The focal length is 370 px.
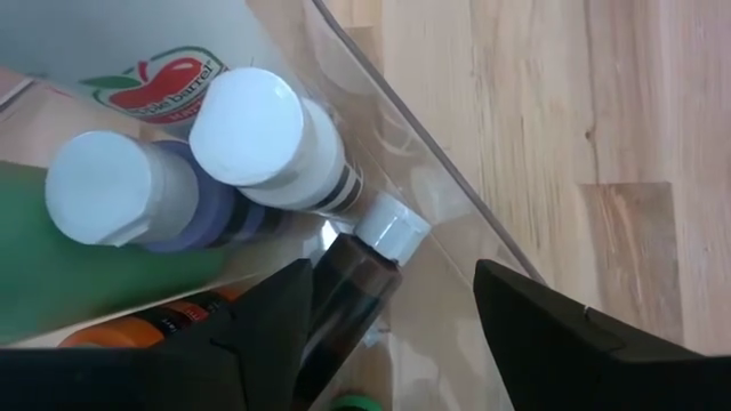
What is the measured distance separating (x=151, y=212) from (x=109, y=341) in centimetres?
4.7

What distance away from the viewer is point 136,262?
11.7 cm

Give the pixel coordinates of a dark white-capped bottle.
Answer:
[360,274]

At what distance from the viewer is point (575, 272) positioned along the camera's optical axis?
171mm

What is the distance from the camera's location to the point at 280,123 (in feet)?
0.26

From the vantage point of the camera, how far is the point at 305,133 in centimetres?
8.3

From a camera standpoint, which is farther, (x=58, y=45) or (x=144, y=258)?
(x=144, y=258)

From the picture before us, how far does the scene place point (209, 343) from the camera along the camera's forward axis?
5.8 centimetres

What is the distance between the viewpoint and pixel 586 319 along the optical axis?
69 millimetres

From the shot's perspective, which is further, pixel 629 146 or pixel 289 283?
pixel 629 146

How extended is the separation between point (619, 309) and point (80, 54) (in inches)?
8.29

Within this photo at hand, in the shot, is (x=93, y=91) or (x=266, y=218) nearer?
(x=93, y=91)

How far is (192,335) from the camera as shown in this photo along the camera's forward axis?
2.39 inches

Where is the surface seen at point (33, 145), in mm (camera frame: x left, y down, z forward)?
(185, -35, 202)

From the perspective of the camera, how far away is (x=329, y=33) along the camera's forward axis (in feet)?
0.62

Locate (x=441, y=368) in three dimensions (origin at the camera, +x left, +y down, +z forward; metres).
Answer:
(-0.035, 0.076, 0.175)

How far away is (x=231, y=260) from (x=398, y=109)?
0.11m

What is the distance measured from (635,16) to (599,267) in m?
0.12
